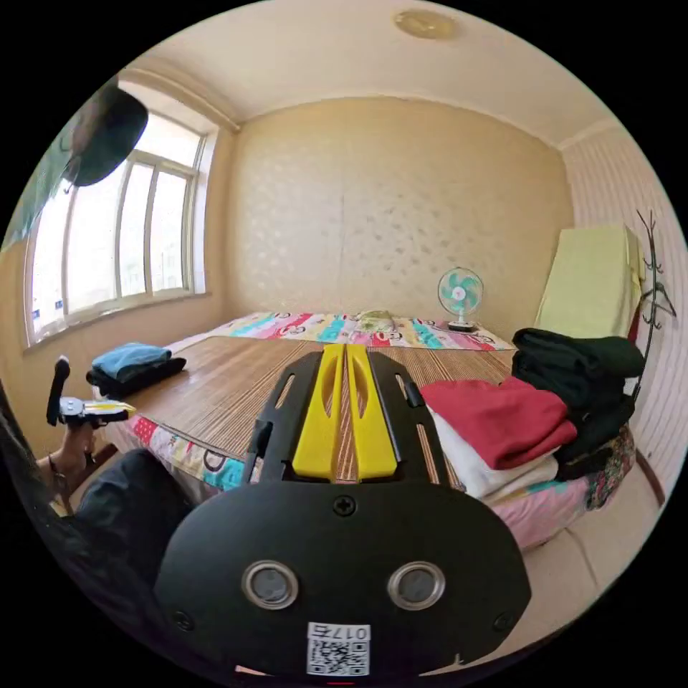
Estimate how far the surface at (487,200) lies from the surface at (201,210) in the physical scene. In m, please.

Approximately 2.862 metres

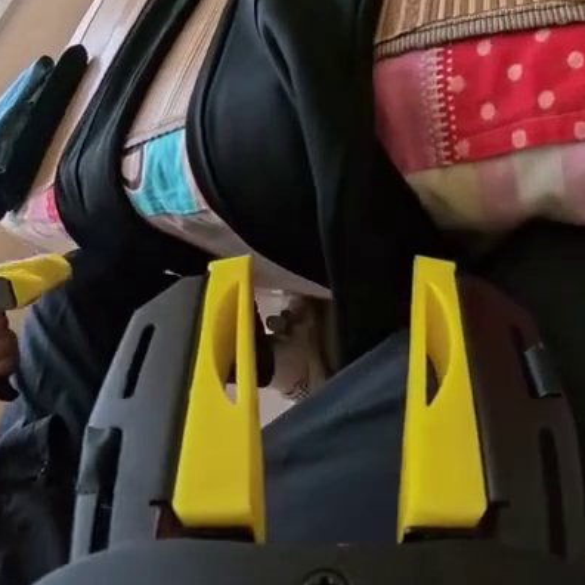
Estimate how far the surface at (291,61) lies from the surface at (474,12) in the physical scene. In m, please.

Approximately 0.106 metres

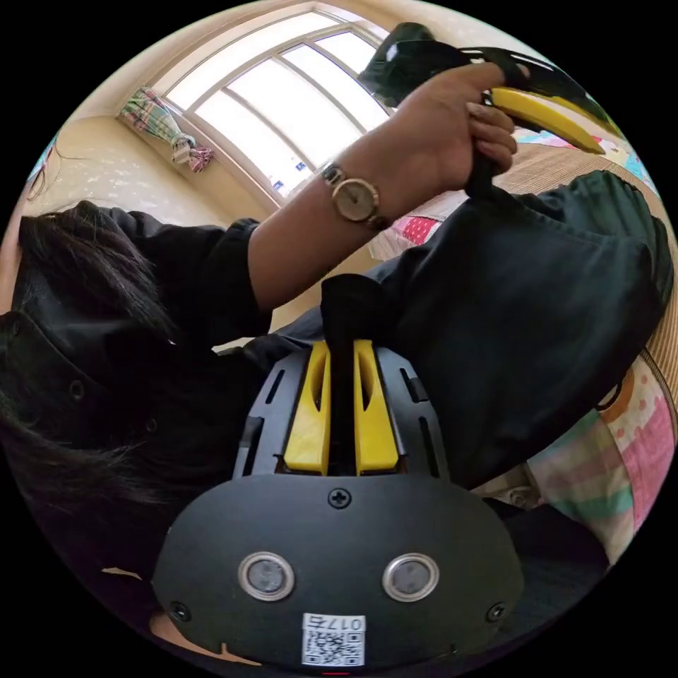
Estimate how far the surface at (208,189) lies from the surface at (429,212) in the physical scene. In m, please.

Approximately 1.641 metres

